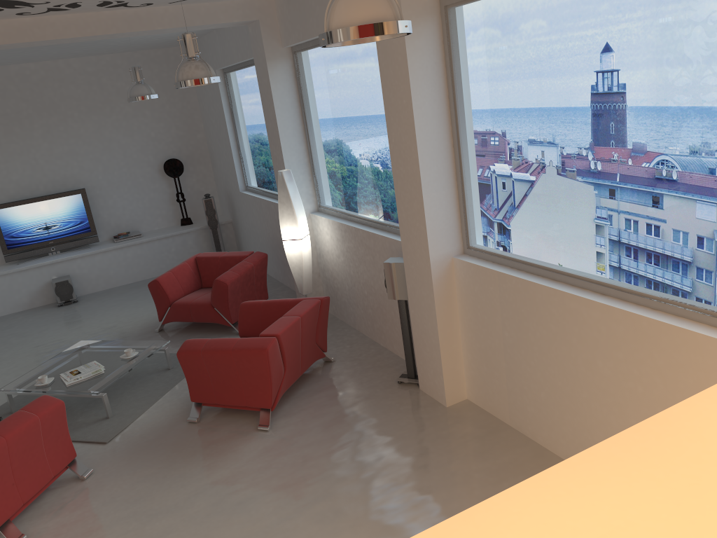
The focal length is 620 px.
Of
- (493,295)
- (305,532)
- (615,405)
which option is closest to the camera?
(615,405)

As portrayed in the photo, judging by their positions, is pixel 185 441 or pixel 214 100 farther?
pixel 214 100

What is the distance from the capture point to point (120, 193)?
10175 millimetres

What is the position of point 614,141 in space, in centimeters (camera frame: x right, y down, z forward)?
(134, -67, 324)

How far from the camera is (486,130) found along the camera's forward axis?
4.14 m

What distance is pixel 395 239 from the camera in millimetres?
5422

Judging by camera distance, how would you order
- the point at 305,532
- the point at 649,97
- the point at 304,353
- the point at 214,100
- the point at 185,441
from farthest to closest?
the point at 214,100 > the point at 304,353 > the point at 185,441 > the point at 305,532 > the point at 649,97

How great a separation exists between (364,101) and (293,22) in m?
1.33

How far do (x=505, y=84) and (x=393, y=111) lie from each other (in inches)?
36.2

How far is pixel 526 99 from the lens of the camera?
147 inches

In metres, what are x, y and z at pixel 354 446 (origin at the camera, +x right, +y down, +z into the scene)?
(-0.03, 1.31, 4.59)

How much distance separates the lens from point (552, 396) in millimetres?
4029

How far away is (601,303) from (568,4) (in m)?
1.61

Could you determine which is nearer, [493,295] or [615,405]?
[615,405]

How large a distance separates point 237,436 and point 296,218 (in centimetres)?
245

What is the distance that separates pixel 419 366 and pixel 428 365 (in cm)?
16

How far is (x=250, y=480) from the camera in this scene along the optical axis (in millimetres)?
4372

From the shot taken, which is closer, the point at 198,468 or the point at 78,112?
the point at 198,468

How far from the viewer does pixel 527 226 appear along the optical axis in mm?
4021

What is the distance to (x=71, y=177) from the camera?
32.1 ft

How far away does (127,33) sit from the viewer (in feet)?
19.5

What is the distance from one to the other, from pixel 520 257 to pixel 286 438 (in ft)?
7.42

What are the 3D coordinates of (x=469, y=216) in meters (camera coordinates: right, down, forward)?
(0.82, -0.39, 4.56)
